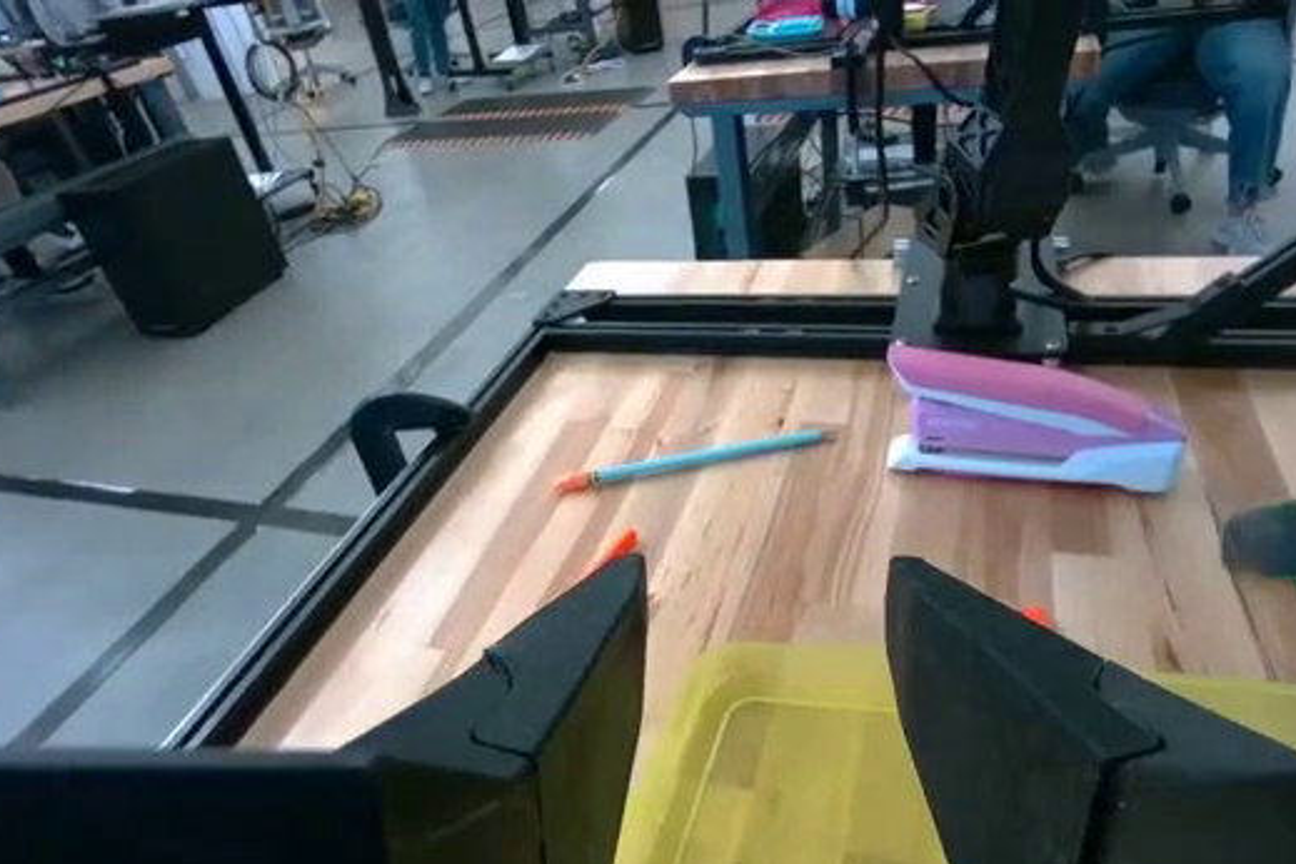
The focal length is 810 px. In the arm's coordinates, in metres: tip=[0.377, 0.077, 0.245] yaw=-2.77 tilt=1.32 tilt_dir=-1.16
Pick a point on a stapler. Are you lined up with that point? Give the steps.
Stapler: at (1040, 418)
Spot straight below the gripper: below the picture
Gap right in the picture: about 0.156 m
Gap up in the picture: about 0.322 m
Picture right, in the arm's axes = (cos(yaw), sin(yaw)) = (cos(-2.77), sin(-2.77)) = (-0.932, -0.363)
Picture up, in the arm's axes = (-sin(yaw), cos(yaw)) = (0.363, -0.932)
Move = gap right * picture right + gap up * picture up = 0.156 * (-0.932, -0.363) + 0.322 * (0.363, -0.932) = (-0.029, -0.357) m
New position = tip + move = (0.377, 0.077) + (-0.029, -0.357) = (0.348, -0.280) m
Length of the move = sqrt((-0.029)^2 + (-0.357)^2) = 0.358 m
Lined up (within 0.02 m)? 0.358 >= 0.02, so no
